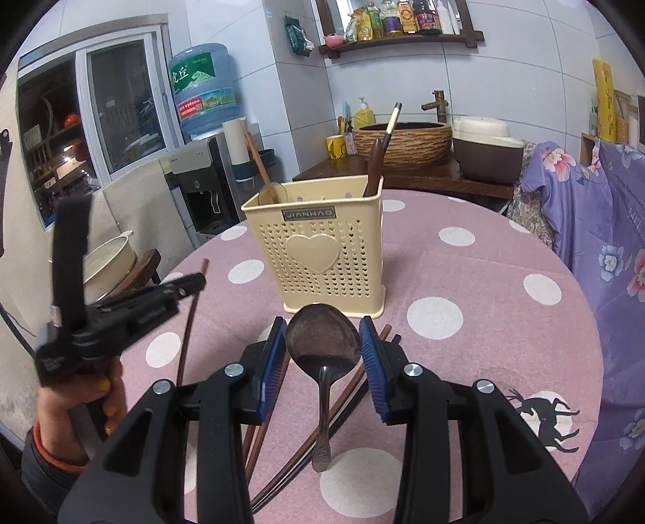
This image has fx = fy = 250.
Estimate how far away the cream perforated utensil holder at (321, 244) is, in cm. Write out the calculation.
True size ~ 13.0 cm
Opposite edges: (261, 249), (381, 246)
Size in pixels = sqrt((381 - 261)**2 + (249 - 246)**2) = 120 px
Distance from the camera = focal length * true size / size in pixels = 250 * 13.0 / 120 = 27.1 cm
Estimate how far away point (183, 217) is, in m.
1.035
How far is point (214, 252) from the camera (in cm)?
51.8
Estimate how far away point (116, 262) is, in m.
0.482
